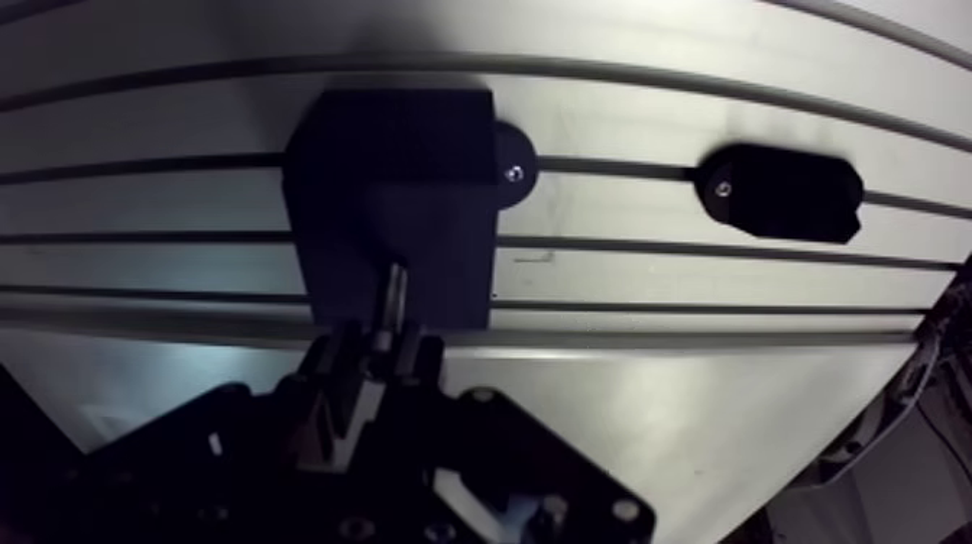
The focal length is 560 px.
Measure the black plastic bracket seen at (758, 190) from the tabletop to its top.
0.038 metres
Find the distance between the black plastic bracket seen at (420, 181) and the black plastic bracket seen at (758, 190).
0.167 metres
